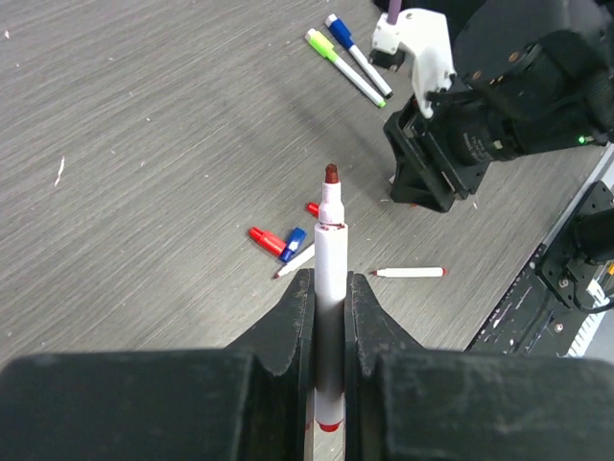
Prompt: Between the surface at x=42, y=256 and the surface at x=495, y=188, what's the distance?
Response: Around 18.6 in, point to point.

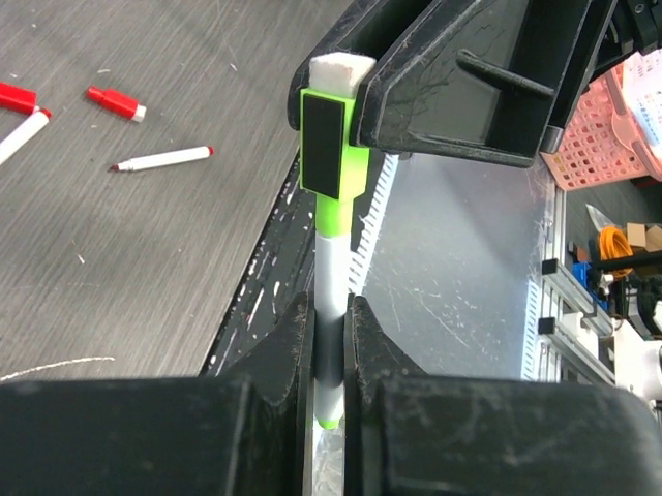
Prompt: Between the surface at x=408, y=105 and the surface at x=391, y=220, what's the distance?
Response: Around 17.1 in, point to point.

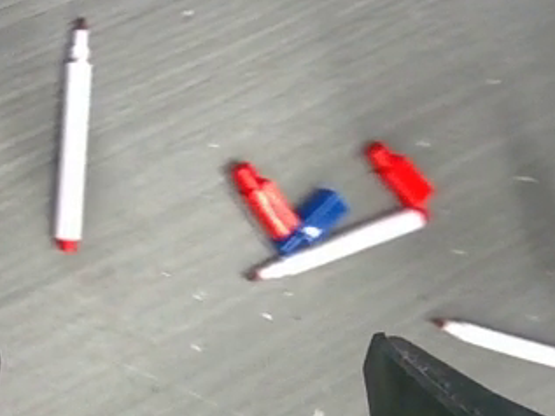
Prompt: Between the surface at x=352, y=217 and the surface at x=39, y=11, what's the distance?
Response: Around 6.2 in, point to point.

